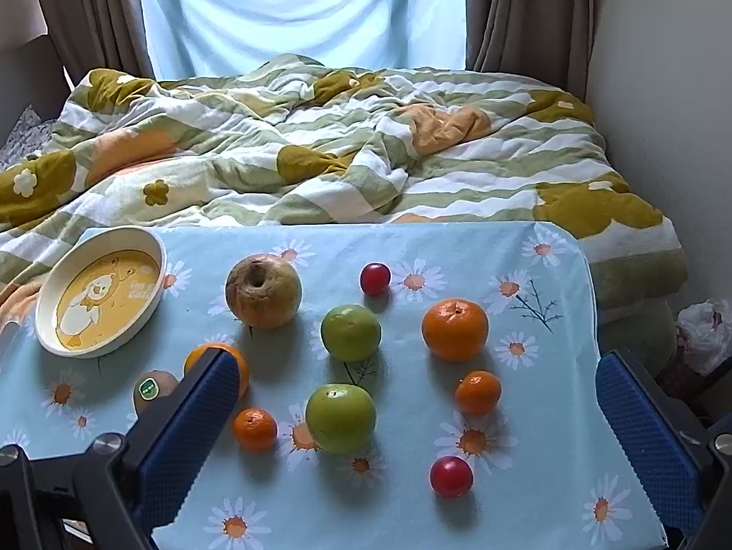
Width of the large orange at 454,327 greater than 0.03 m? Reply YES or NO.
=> YES
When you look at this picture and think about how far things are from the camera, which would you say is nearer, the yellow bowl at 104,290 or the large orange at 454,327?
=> large orange
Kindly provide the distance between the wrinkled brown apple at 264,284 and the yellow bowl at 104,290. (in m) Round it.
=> 0.25
